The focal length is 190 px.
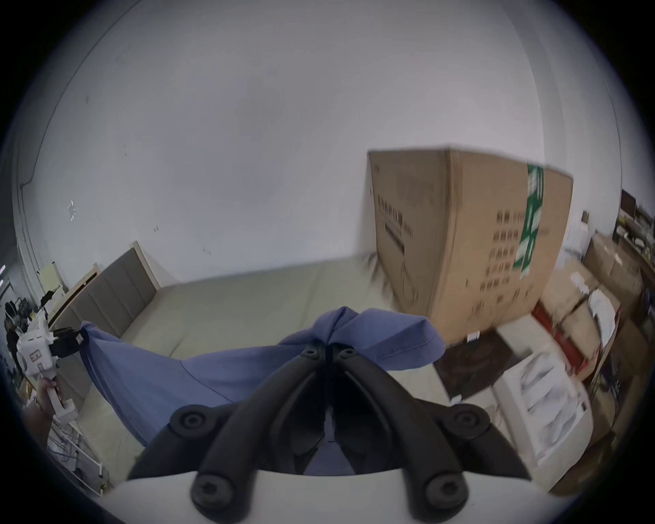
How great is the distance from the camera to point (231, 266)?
1020 mm

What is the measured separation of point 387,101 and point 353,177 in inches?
15.81

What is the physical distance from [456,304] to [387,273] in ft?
1.377

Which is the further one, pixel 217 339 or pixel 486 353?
pixel 217 339

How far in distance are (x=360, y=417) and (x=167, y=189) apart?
1233 mm

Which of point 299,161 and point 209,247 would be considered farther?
point 209,247

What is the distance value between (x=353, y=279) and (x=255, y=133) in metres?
0.787

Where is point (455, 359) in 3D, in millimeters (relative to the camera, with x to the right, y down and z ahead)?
(355, 268, 418)

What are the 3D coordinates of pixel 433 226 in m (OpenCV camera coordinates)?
(0.213, -0.072, 0.348)

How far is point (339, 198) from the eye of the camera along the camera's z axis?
2.834 feet

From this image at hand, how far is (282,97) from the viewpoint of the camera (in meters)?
0.621

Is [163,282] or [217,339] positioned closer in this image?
[217,339]

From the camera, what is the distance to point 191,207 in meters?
0.845

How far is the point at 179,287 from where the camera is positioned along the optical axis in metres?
1.009

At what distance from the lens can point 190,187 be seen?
2.594ft

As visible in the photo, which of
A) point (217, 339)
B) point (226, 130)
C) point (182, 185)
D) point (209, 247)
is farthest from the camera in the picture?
point (209, 247)

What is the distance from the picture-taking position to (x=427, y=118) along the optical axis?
0.654 m

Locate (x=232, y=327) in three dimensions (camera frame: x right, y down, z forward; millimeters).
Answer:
(-367, 252, 662)

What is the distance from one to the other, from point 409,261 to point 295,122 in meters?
0.725

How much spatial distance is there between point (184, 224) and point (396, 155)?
1084 mm

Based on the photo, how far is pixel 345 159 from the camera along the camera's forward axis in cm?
77.7

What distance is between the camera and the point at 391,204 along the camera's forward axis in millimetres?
611

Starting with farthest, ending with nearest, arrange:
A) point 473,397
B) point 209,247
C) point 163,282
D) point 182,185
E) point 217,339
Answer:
point 163,282
point 209,247
point 182,185
point 217,339
point 473,397
